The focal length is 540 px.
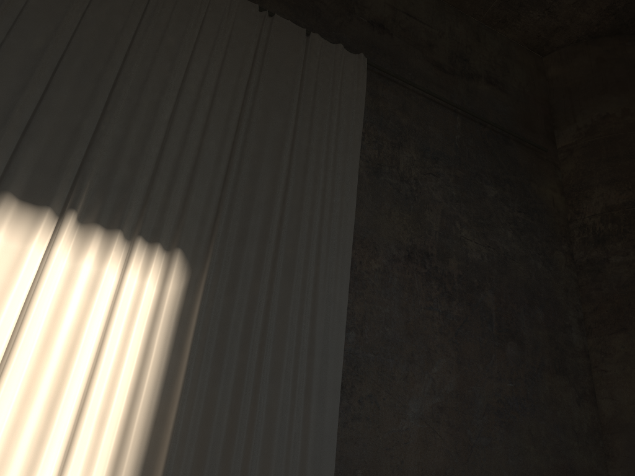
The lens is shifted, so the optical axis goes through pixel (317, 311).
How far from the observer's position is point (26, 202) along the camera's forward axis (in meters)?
5.00

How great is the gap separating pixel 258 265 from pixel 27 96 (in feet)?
9.25

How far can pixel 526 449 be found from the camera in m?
6.57

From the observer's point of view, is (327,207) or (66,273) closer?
(66,273)

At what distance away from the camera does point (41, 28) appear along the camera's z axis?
5870mm

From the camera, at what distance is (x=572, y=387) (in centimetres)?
736

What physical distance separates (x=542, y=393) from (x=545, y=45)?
7446mm

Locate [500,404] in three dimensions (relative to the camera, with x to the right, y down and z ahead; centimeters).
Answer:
(224, 114, 668)

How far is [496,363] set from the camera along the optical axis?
694cm

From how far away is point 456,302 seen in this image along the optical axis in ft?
23.2

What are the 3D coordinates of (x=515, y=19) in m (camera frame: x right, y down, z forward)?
(3.75, -5.54, 10.32)

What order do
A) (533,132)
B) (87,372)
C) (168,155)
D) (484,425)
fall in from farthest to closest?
(533,132), (484,425), (168,155), (87,372)

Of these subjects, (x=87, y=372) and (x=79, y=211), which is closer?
(x=87, y=372)

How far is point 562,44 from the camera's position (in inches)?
420

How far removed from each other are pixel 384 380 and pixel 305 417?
1194mm

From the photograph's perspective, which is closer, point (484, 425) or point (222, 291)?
point (222, 291)

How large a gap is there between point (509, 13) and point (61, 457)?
10602mm

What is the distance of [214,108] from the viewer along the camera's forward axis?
251 inches

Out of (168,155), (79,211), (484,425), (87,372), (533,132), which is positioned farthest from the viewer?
(533,132)

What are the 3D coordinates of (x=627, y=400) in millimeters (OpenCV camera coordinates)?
(4119, 1174, 7233)

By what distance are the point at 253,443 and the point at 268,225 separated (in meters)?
2.43

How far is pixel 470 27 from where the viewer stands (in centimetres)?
1020

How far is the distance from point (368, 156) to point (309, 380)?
3.56m
